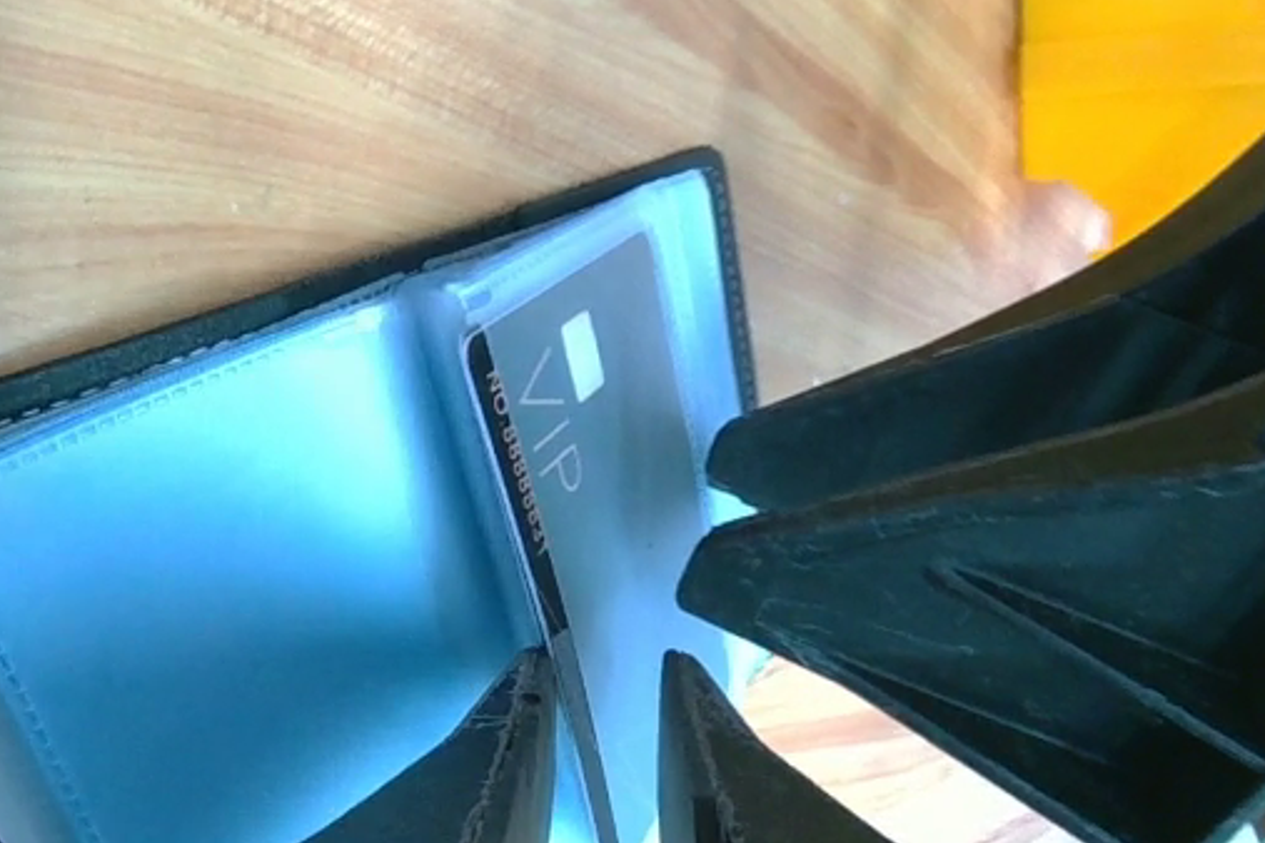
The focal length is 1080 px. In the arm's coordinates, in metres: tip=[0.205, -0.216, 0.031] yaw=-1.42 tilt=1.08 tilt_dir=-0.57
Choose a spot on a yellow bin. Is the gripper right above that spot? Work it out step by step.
Yellow bin: pixel (1186, 28)
Where the gripper would land: (572, 663)
Error right in the image ≈ 0.195 m
Error up in the image ≈ 0.126 m
Image right, in the arm's axes = (cos(yaw), sin(yaw)) = (cos(-1.42), sin(-1.42)) = (0.150, -0.989)
Image up, in the arm's axes = (-sin(yaw), cos(yaw)) = (0.989, 0.150)
Move = error right × image right + error up × image up = 0.195 × (0.150, -0.989) + 0.126 × (0.989, 0.150) = (0.154, -0.174) m
New position = tip + move = (0.205, -0.216) + (0.154, -0.174) = (0.359, -0.390) m
Distance to move = √(0.154² + (-0.174)²) = 0.232 m
Lined up (within 0.02 m)? 0.232 ≥ 0.02, so no
